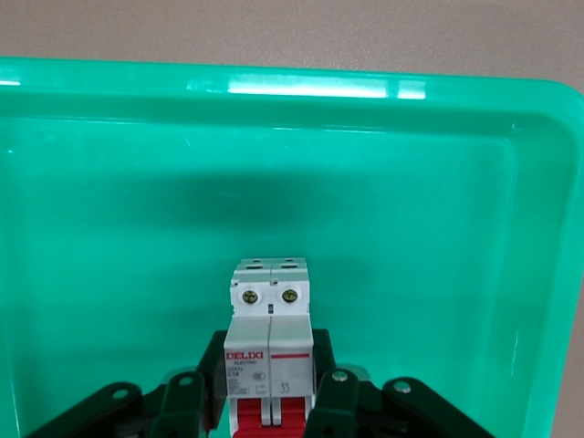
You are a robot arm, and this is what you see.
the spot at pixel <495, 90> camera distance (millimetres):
154
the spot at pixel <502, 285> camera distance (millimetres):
197
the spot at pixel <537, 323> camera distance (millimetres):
183
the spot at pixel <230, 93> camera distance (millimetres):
153
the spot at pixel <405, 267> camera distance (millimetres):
199
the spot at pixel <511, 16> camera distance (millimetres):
174
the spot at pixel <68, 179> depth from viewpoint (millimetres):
185
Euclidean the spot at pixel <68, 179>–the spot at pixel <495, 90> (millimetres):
213
